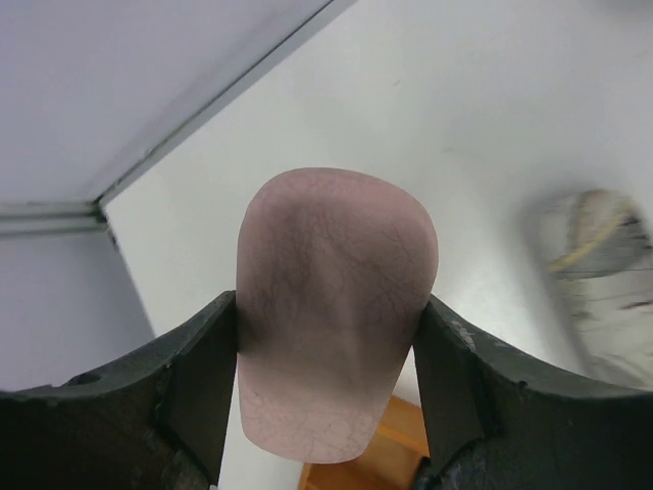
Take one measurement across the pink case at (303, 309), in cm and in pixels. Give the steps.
Physical size ≈ 5.8 cm
Endpoints: (236, 290), (413, 341)
Size in the image = √((413 − 236)² + (341 − 290)²) = 184 px
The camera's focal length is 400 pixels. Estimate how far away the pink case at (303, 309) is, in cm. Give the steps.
Depth = focal length × physical size / size in the image = 400 × 5.8 / 184 = 12.6 cm
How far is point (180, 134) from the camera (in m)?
0.42
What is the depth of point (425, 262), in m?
0.12
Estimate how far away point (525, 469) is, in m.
0.06
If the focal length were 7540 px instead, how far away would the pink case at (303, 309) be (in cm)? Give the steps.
Depth = focal length × physical size / size in the image = 7540 × 5.8 / 184 = 237.7 cm
